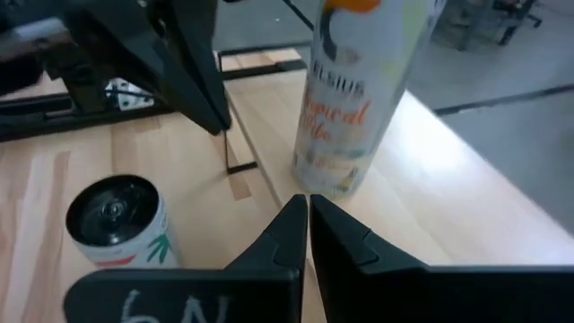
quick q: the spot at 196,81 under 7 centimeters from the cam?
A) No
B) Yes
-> A)
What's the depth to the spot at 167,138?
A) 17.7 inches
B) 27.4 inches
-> A)
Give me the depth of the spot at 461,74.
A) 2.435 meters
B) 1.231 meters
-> A)
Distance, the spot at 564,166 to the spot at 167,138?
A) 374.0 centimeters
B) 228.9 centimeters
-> B)
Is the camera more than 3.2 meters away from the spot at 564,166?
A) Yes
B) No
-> B)
